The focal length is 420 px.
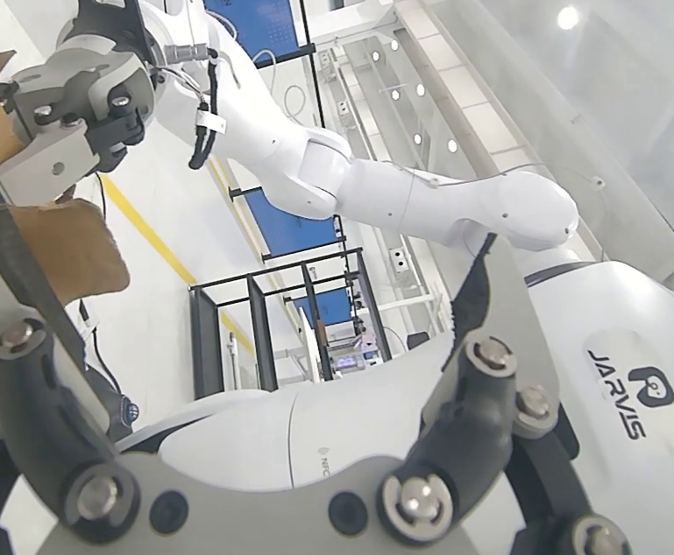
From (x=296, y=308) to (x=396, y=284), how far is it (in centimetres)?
187.9

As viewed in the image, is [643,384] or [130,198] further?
[130,198]

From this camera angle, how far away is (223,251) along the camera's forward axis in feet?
11.94

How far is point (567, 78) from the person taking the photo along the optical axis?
4.69 meters

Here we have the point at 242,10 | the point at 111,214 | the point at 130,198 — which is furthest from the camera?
the point at 242,10

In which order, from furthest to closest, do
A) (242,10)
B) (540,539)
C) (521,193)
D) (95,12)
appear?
1. (242,10)
2. (521,193)
3. (95,12)
4. (540,539)

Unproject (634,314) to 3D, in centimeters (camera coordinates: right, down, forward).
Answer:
(26.5, 3.2, 42.0)

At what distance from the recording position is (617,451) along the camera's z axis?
366 millimetres

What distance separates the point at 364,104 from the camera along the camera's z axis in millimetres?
6395

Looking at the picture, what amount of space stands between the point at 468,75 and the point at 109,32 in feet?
20.60

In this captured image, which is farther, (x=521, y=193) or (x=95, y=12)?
(x=521, y=193)

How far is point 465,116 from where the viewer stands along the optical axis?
5.47 m

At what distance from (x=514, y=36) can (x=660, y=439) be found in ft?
19.39

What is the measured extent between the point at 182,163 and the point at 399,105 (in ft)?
14.49

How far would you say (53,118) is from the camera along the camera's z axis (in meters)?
0.16

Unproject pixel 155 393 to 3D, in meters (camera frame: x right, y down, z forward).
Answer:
(-0.824, 0.537, 1.888)

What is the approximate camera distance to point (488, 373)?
0.08 m

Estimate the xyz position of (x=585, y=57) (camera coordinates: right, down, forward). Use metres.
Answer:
(2.578, -2.258, 4.388)

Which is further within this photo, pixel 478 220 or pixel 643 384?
pixel 478 220

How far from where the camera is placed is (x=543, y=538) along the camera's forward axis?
7.6cm

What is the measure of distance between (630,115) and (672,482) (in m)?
5.02

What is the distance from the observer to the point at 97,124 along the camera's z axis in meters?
0.17

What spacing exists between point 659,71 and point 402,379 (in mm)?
4769
